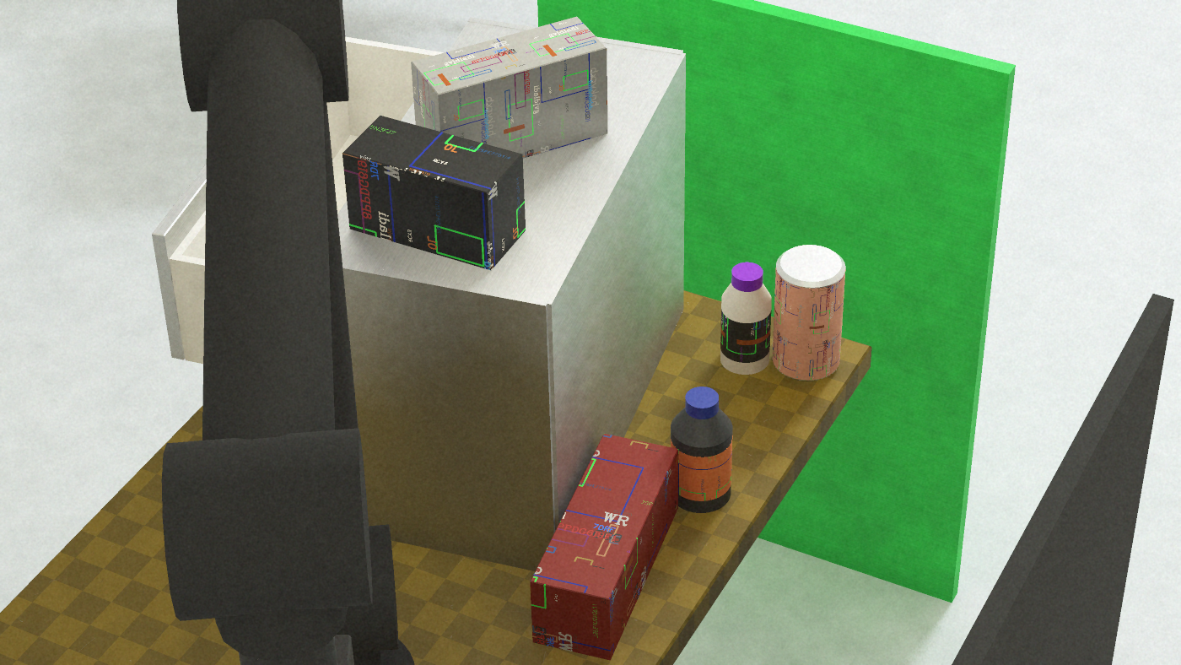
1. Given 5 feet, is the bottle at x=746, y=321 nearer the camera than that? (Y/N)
N
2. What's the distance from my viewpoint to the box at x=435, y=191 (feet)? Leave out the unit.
6.5
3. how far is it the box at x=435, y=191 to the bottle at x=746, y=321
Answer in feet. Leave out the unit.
1.5
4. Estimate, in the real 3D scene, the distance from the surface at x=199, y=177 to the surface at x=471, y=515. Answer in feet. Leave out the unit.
1.2
